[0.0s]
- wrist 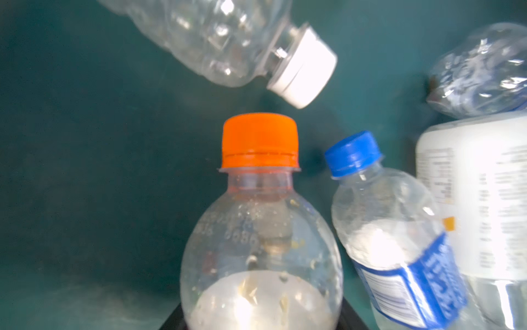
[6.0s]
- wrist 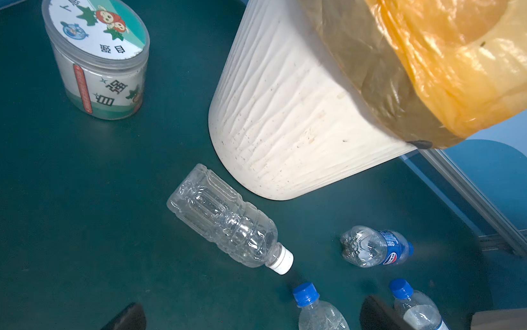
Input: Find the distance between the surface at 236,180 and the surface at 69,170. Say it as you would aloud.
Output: Nineteen centimetres.
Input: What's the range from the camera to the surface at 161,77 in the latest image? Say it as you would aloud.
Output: Thirty-one centimetres.
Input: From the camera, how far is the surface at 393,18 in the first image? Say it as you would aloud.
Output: Fifteen centimetres.
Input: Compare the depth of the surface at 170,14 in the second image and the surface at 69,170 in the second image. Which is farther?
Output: The surface at 170,14 in the second image.
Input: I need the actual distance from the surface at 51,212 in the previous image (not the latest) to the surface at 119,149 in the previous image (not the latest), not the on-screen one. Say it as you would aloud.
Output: Four centimetres.
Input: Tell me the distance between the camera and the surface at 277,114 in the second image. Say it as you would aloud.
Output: Twenty-one centimetres.
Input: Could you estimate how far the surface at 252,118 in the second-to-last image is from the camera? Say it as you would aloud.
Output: Seven centimetres.
